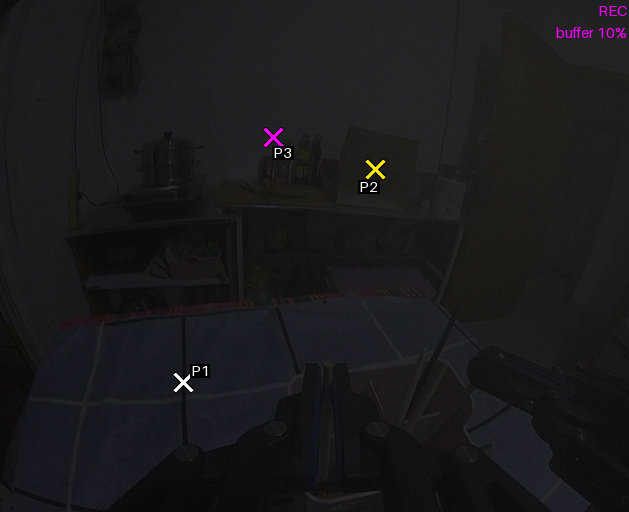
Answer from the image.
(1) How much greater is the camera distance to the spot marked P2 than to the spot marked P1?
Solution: ~0.726 m
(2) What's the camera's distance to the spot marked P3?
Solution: ~1.353 m
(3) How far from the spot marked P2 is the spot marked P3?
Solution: ~0.590 m
